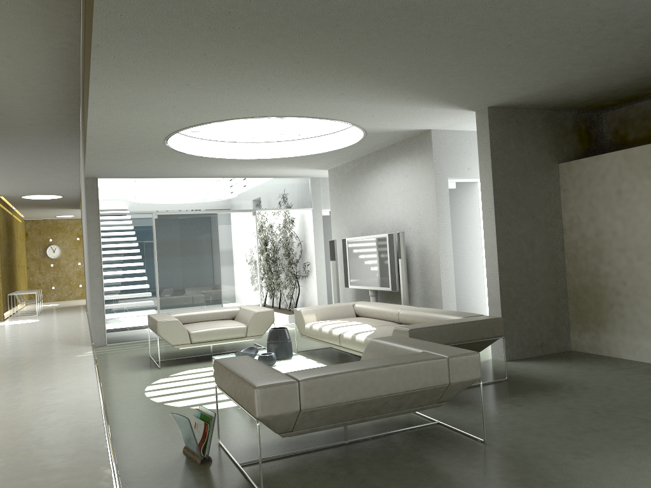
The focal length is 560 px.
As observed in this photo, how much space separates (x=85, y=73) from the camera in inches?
211

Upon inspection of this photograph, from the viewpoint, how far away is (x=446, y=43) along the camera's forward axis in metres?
4.04

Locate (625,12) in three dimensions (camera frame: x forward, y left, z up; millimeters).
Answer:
(3670, -1951, 1509)

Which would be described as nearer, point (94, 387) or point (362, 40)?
point (362, 40)

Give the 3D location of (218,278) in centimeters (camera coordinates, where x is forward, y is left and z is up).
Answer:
(978, 186, -60)

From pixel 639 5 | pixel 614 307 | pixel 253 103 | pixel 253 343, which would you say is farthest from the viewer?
pixel 253 343

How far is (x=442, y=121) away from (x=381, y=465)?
4.38 m

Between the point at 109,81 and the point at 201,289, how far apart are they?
18.5 ft

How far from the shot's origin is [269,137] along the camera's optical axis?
26.7 ft

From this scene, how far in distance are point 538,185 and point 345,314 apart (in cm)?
279

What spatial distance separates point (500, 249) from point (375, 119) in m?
1.96

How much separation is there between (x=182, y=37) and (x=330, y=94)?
5.91 ft

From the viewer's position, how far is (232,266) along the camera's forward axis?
9.88 m

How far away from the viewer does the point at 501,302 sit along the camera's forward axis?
596 cm

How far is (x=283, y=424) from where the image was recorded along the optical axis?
10.2 ft

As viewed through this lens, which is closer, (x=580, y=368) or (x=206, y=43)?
(x=206, y=43)

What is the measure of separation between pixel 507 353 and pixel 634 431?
7.77 feet

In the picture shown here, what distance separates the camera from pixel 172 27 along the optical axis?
3.48 meters

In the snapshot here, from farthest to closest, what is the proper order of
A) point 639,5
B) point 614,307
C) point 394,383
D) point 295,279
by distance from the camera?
point 295,279 > point 614,307 > point 639,5 > point 394,383

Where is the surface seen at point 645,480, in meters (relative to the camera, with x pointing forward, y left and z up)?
(2.87, -1.63, -1.20)

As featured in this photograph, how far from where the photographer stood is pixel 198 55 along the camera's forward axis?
13.0ft

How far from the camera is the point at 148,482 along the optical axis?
3238 millimetres

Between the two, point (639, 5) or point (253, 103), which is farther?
point (253, 103)
